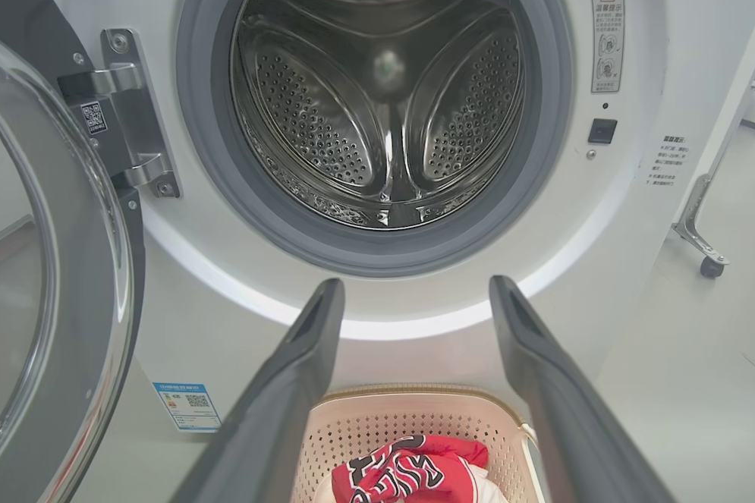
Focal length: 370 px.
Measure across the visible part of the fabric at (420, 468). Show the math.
Physical size ≈ 12.5 cm
Opposite edges: (335, 468), (469, 468)
Size in the image = 469 − 335 = 134 px
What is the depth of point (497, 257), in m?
0.363
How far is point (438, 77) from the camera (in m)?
0.519
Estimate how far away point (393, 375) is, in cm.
41.6
